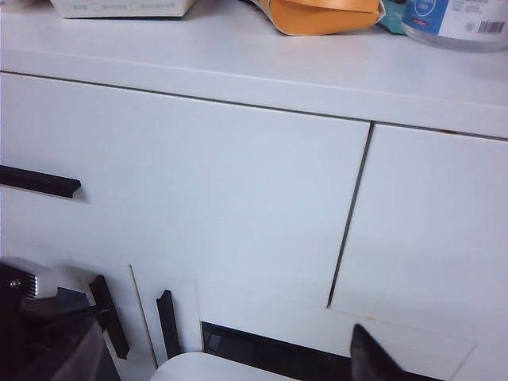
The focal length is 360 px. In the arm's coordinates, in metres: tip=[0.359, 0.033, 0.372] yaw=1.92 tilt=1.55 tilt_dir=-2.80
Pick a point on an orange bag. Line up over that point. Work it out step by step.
Orange bag: pixel (325, 14)
Going straight down, the gripper lands at: (224, 329)
Offset right in the image ≈ 0.056 m
Offset up in the image ≈ 0.247 m
Image right, in the arm's axes = (cos(yaw), sin(yaw)) = (cos(1.92), sin(1.92)) = (-0.342, 0.940)
Image up, in the arm's axes = (-sin(yaw), cos(yaw)) = (-0.940, -0.342)
Move = offset right * image right + offset up * image up = 0.056 * (-0.342, 0.940) + 0.247 * (-0.940, -0.342) = (-0.251, -0.032) m
Goal = tip + move = (0.359, 0.033) + (-0.251, -0.032) = (0.108, 0.001) m
Distance to move = sqrt((-0.251)^2 + (-0.032)^2) = 0.253 m
Lined up already (within 0.02 m)? 0.253 >= 0.02, so no
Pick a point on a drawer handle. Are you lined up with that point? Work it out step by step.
Drawer handle: pixel (40, 181)
Going straight down, the gripper lands at: (224, 329)
Offset right in the image ≈ -0.175 m
Offset up in the image ≈ 0.195 m
Image right, in the arm's axes = (cos(yaw), sin(yaw)) = (cos(1.92), sin(1.92)) = (-0.342, 0.940)
Image up, in the arm's axes = (-sin(yaw), cos(yaw)) = (-0.940, -0.342)
Move = offset right * image right + offset up * image up = -0.175 * (-0.342, 0.940) + 0.195 * (-0.940, -0.342) = (-0.123, -0.231) m
Goal = tip + move = (0.359, 0.033) + (-0.123, -0.231) = (0.236, -0.198) m
Distance to move = sqrt((-0.123)^2 + (-0.231)^2) = 0.262 m
Lined up (within 0.02 m)? 0.262 >= 0.02, so no
